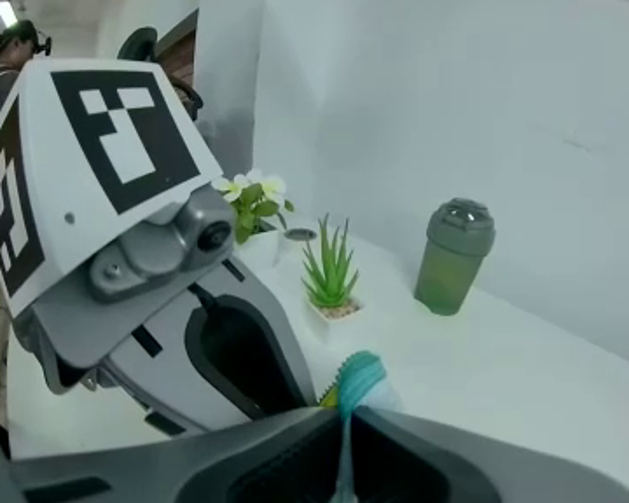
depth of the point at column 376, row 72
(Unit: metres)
0.524 metres.

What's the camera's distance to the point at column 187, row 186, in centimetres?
10.5 centimetres.

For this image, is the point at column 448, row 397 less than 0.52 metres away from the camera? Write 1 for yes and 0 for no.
1

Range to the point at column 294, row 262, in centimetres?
44.8 centimetres.

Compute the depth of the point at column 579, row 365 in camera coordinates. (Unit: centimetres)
23.3 centimetres.

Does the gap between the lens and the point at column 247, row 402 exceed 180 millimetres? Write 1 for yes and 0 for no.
0

